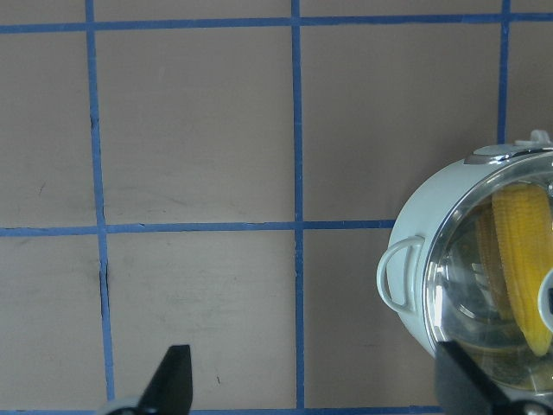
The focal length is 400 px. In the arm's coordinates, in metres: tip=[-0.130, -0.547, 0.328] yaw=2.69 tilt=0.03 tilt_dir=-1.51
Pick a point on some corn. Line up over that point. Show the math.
Corn: pixel (486, 235)
Going straight down, the gripper lands at: (293, 235)
Gap right in the image ≈ 0.212 m
Gap up in the image ≈ 0.004 m
Image right, in the arm's axes = (cos(yaw), sin(yaw)) = (cos(2.69), sin(2.69)) = (-0.900, 0.436)
Image up, in the arm's axes = (-sin(yaw), cos(yaw)) = (-0.436, -0.900)
Move = gap right * image right + gap up * image up = 0.212 * (-0.900, 0.436) + 0.004 * (-0.436, -0.900) = (-0.193, 0.089) m
Target = tip + move = (-0.130, -0.547) + (-0.193, 0.089) = (-0.323, -0.458) m
Length of the move = sqrt((-0.193)^2 + 0.089^2) = 0.213 m
Lined up before the move (within 0.02 m)? 0.213 >= 0.02, so no
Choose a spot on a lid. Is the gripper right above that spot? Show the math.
Lid: pixel (490, 255)
Going straight down, the gripper lands at: (293, 235)
Gap right in the image ≈ 0.218 m
Gap up in the image ≈ -0.020 m
Image right, in the arm's axes = (cos(yaw), sin(yaw)) = (cos(2.69), sin(2.69)) = (-0.900, 0.436)
Image up, in the arm's axes = (-sin(yaw), cos(yaw)) = (-0.436, -0.900)
Move = gap right * image right + gap up * image up = 0.218 * (-0.900, 0.436) + (-0.020) * (-0.436, -0.900) = (-0.187, 0.113) m
Target = tip + move = (-0.130, -0.547) + (-0.187, 0.113) = (-0.317, -0.434) m
Length of the move = sqrt((-0.187)^2 + 0.113^2) = 0.218 m
Lined up (within 0.02 m)? 0.218 >= 0.02, so no
